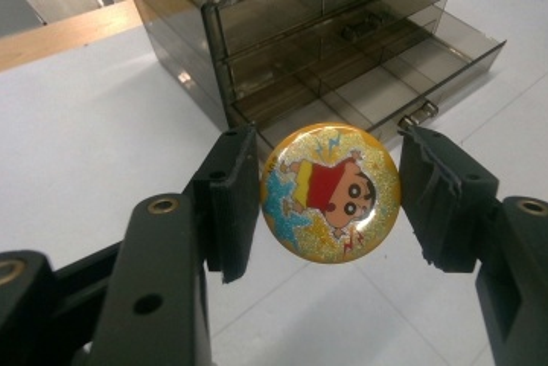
From the lens, the round badge near (331, 177) is about 4 inches away.
